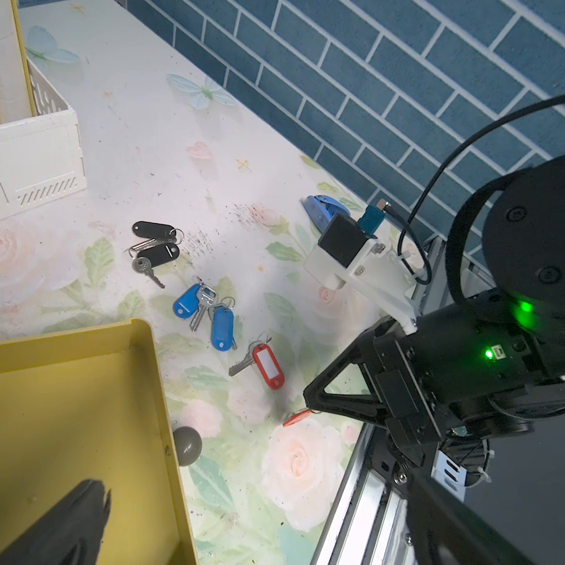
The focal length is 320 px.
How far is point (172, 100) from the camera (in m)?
0.487
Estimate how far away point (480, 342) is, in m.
0.184
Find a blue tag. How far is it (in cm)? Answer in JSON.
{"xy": [222, 316], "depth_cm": 34.5}
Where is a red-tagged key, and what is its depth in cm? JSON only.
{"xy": [263, 356], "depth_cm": 34.5}
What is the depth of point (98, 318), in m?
0.305
